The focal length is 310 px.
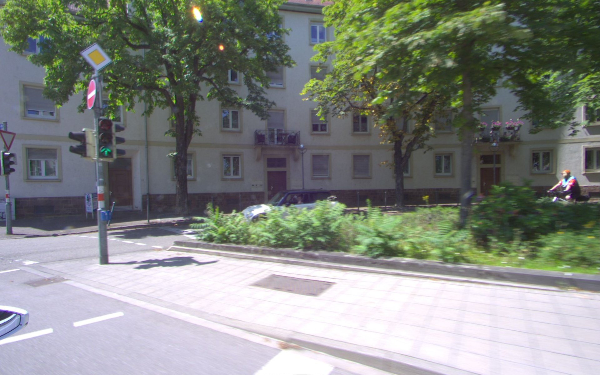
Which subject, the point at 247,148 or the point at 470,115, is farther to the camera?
the point at 247,148

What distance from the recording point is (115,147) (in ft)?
22.5

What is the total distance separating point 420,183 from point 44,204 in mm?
22875

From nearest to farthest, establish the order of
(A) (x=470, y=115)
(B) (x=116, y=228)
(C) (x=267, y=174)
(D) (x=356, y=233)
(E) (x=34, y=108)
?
(D) (x=356, y=233), (A) (x=470, y=115), (B) (x=116, y=228), (E) (x=34, y=108), (C) (x=267, y=174)

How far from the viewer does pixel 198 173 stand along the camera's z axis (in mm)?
19482

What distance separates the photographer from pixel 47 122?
15806 mm

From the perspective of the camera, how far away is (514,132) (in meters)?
21.3

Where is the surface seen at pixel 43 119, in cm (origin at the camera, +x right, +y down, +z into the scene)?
(-1309, -362, 1566)

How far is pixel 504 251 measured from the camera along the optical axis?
560 cm

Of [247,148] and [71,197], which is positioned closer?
[71,197]

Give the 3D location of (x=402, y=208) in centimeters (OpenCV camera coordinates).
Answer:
(613, 88, 1835)

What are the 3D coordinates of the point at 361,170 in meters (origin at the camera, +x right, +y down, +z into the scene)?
(4.42, -1.57, 22.37)

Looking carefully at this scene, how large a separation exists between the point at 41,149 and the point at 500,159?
2818cm

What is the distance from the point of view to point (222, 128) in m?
20.1

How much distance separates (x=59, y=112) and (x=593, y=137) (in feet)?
105

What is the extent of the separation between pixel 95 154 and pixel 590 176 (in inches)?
1070

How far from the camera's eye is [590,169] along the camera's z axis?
2051 cm

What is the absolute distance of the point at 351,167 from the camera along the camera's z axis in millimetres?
22164

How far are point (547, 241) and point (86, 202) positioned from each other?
64.2ft

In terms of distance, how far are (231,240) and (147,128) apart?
13945 mm

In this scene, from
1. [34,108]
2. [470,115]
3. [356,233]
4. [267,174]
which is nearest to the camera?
[356,233]

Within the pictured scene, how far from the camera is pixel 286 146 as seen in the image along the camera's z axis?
2032cm

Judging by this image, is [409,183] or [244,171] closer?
[244,171]
